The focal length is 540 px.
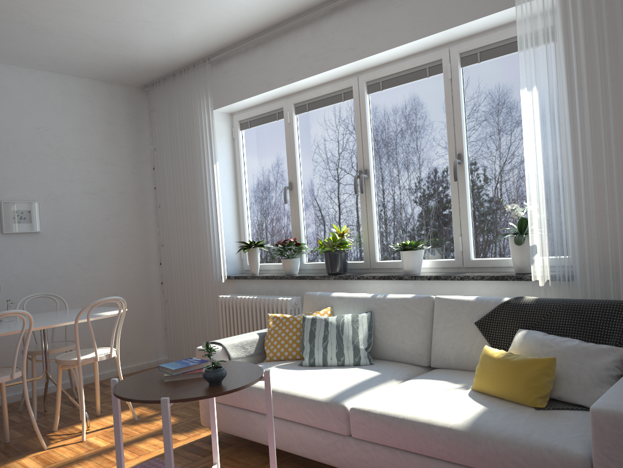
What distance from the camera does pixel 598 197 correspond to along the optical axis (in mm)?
2715

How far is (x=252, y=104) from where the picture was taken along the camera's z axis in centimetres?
480

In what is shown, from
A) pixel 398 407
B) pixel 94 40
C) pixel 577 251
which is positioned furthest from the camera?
pixel 94 40

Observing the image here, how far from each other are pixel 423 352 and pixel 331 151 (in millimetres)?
1901

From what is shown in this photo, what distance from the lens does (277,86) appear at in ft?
14.3

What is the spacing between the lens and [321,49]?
4010mm

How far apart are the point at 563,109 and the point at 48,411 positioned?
422 cm

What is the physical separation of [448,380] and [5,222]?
3890 millimetres

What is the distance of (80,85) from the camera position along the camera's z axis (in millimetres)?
5161

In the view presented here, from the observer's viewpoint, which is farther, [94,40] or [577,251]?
[94,40]

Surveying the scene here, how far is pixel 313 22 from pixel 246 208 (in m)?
1.79

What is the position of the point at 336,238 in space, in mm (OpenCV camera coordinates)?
(191, -37, 4077)

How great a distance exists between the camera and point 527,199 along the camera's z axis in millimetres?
2979

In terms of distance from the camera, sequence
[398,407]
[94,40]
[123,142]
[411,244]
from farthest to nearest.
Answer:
[123,142] → [94,40] → [411,244] → [398,407]

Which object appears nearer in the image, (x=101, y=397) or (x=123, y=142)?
(x=101, y=397)

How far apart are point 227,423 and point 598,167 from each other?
2.45 meters

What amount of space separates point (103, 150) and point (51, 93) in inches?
26.5

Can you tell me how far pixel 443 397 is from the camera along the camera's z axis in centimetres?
246

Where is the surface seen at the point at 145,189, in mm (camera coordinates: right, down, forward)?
(-1728, -558, 5624)

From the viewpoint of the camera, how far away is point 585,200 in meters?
2.78

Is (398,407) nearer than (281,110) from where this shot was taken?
Yes

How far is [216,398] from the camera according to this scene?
322cm

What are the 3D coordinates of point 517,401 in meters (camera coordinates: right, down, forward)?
(0.87, 0.67, 2.28)
